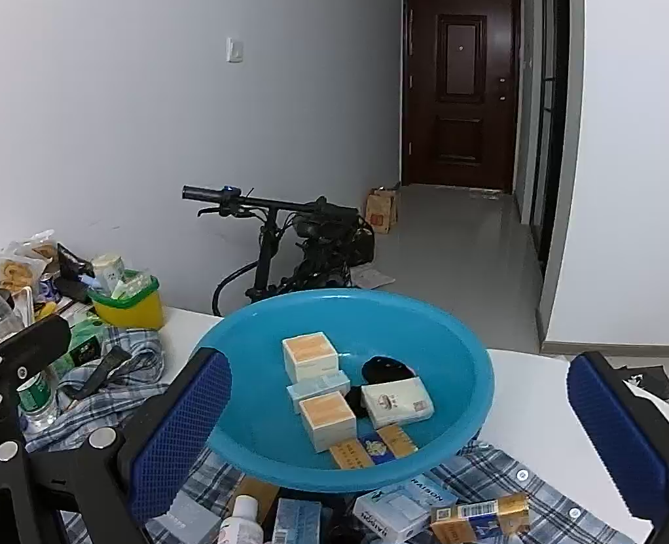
Give the depth of the spot at pixel <214, 383> relative to the camera. Use a full sentence.
=> From the viewpoint of this photo, the spot at pixel <214, 383> is 0.10 m away.
What's the camera's distance to the spot at pixel <512, 125>? Use a full sentence.
=> The estimated depth of the spot at pixel <512, 125> from the camera is 3.57 m.
How far apart, point to point, are the spot at pixel <431, 533> and the spot at pixel <238, 131>? Use a full sentence.
=> From the spot at pixel <431, 533> to the spot at pixel <238, 131> it is 1.45 m.
how far away is the spot at pixel <214, 383> from the spot at pixel <342, 204>
Use a full sentence.
=> The vector from the spot at pixel <342, 204> to the spot at pixel <214, 383> has a length of 2.63 m.
Is the spot at pixel <410, 23> out past 2 m from the camera?
=> yes
What's the straight distance from the spot at pixel <410, 23> over to the spot at pixel <363, 537>? Use a full sentence.
=> As the crow flies, the spot at pixel <410, 23> to the spot at pixel <363, 537> is 4.28 m.
Depth to the spot at pixel <238, 131>, please. Use a full sentence.
=> The depth at the spot at pixel <238, 131> is 1.45 m.
Measured from the camera, is the spot at pixel <363, 537> farther than the spot at pixel <342, 204>?
=> no
